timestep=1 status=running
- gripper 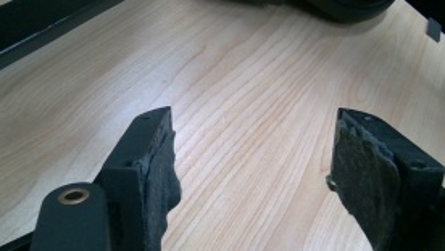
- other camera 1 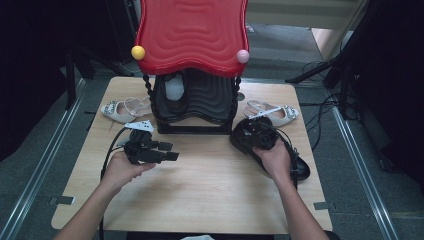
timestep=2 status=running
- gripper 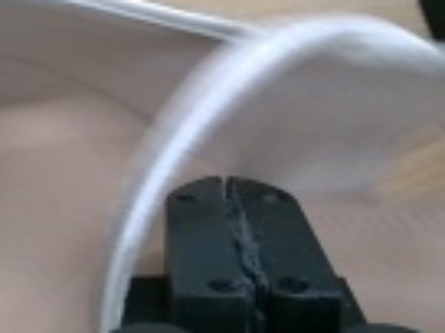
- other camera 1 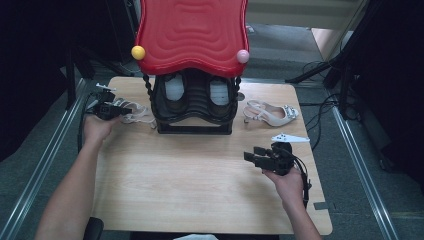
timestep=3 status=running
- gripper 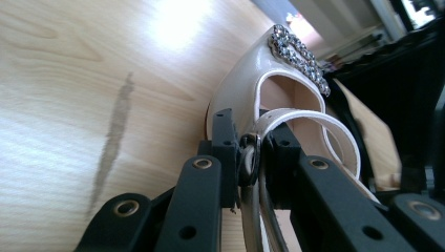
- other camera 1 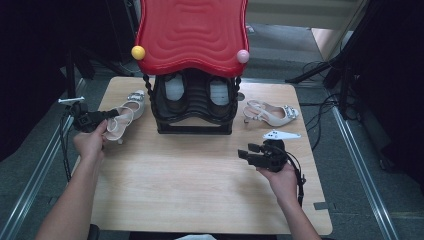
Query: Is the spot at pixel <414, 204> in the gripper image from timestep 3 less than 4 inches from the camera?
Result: Yep.
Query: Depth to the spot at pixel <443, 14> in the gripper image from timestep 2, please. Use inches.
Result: Approximately 7.5 inches.
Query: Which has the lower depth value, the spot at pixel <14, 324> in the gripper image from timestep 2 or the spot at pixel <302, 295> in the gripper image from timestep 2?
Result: The spot at pixel <302, 295> in the gripper image from timestep 2.
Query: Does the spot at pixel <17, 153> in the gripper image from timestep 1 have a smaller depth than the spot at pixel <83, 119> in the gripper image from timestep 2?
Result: Nope.
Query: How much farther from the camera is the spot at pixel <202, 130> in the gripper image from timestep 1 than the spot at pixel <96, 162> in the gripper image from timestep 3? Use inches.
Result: 4.2 inches.
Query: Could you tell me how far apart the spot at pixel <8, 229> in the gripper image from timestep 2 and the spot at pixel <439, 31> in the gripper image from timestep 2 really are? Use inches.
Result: Approximately 4.8 inches.
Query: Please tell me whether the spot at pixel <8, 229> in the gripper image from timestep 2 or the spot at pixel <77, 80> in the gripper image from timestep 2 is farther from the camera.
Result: The spot at pixel <77, 80> in the gripper image from timestep 2.
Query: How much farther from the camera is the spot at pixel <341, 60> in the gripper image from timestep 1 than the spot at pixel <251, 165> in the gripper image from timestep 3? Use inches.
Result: 10.0 inches.
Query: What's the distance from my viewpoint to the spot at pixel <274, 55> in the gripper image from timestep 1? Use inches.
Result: Approximately 12.0 inches.
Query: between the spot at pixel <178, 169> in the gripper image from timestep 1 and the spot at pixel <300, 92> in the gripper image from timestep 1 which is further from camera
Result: The spot at pixel <300, 92> in the gripper image from timestep 1.
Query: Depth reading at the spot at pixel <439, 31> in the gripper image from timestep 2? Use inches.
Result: Approximately 7.5 inches.
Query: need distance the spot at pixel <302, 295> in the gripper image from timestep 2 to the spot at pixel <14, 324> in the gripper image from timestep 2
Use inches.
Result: Approximately 2.3 inches.
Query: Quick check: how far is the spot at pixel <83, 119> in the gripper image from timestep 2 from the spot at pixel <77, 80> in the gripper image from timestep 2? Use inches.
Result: Approximately 0.3 inches.
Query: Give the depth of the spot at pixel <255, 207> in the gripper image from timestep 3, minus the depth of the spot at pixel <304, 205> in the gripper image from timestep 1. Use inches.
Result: -6.0 inches.
